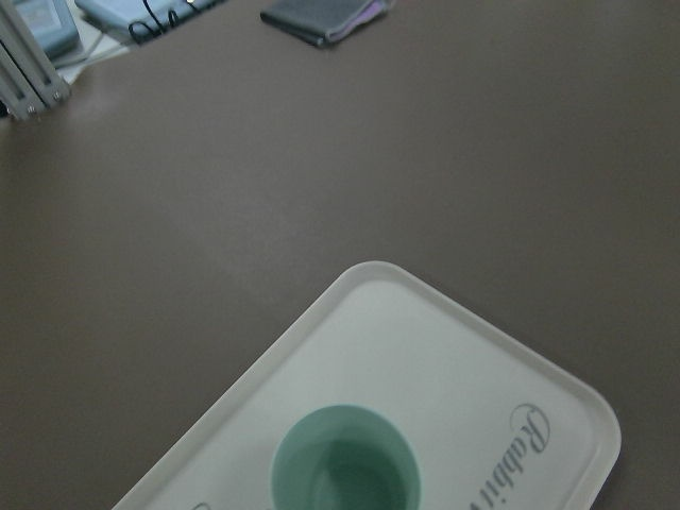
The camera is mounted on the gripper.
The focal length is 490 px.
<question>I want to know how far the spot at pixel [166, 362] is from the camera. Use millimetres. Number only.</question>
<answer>376</answer>
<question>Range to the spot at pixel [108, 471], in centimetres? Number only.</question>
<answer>33</answer>
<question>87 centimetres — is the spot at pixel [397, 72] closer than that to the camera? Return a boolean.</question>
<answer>true</answer>
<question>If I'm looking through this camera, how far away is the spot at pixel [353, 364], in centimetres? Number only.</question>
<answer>36</answer>
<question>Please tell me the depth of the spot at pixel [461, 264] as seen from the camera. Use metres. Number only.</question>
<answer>0.40</answer>
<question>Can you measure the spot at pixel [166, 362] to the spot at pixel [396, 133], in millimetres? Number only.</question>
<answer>305</answer>
